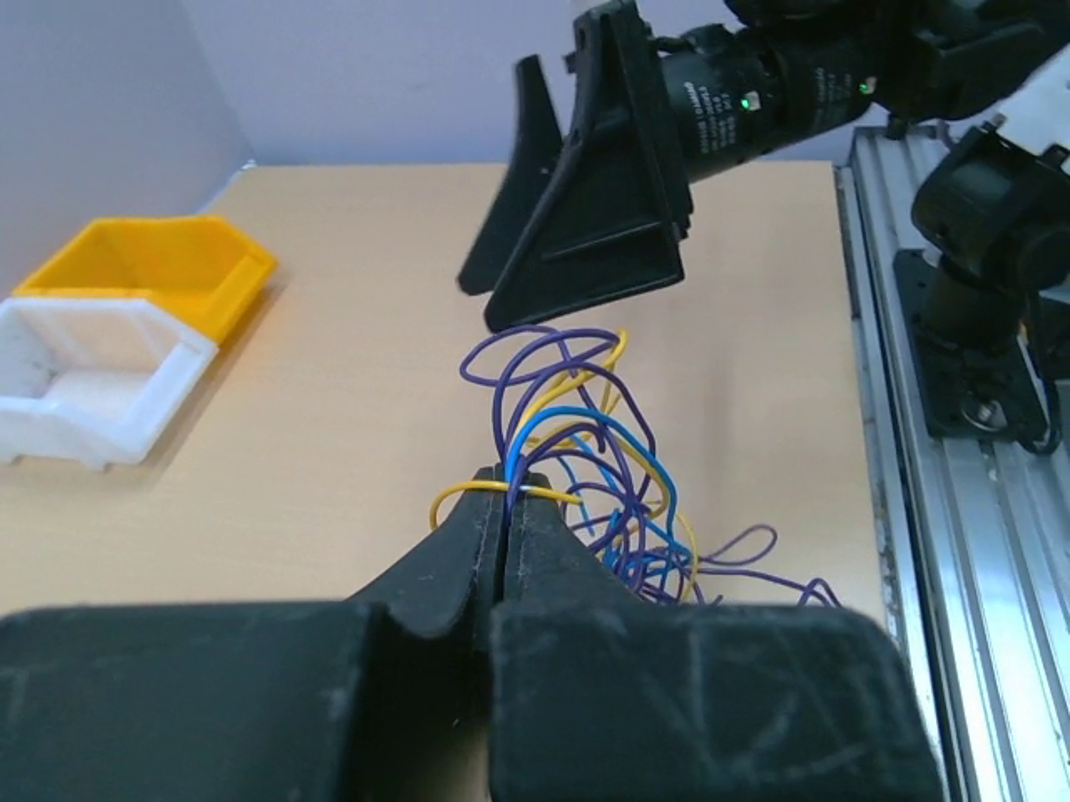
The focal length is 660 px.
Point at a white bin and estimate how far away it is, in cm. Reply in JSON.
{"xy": [97, 375], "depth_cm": 58.6}
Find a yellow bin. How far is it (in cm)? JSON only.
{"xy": [198, 268], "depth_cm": 64.2}
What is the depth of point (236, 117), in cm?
82.3
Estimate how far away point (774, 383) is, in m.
0.483
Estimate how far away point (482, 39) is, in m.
0.691
